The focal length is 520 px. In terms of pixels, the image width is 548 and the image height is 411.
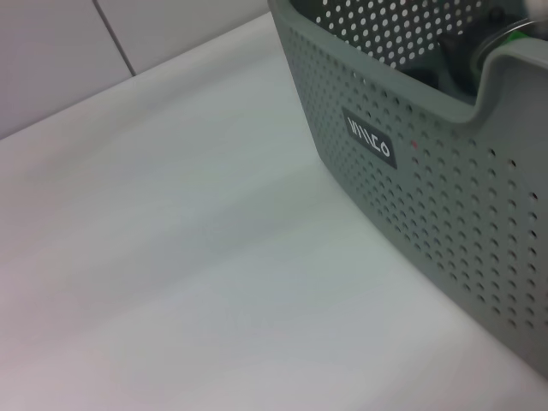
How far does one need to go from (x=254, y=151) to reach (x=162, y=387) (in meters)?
0.250

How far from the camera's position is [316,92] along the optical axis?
35.9cm

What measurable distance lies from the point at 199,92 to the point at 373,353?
438 mm

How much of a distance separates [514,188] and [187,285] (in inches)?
10.67

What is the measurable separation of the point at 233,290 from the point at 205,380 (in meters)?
0.072

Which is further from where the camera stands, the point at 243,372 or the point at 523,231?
the point at 243,372

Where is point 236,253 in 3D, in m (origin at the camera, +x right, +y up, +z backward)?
(-0.034, -0.037, -0.417)

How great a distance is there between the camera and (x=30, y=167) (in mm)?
643

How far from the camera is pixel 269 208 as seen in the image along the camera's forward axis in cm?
44.6

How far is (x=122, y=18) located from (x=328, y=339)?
1.831 feet

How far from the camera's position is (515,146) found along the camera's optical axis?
18.7 centimetres

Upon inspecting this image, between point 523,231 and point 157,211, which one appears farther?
point 157,211

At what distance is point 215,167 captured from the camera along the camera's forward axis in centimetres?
51.8

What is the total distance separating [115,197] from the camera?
53.5cm

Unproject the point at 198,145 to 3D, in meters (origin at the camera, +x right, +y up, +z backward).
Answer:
(-0.087, 0.068, -0.560)

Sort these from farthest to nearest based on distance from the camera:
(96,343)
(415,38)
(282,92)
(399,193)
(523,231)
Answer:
(282,92)
(415,38)
(96,343)
(399,193)
(523,231)

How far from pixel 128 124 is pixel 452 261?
48.0 centimetres

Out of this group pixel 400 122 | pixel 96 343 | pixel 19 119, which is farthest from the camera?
pixel 19 119

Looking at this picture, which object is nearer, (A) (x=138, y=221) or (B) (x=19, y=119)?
(A) (x=138, y=221)

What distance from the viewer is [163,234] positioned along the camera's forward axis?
18.32 inches

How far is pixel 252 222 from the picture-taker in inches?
17.31

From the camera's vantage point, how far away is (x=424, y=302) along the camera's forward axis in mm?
331

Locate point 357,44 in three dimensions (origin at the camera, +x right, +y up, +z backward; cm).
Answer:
(6.9, 14.6, -46.2)
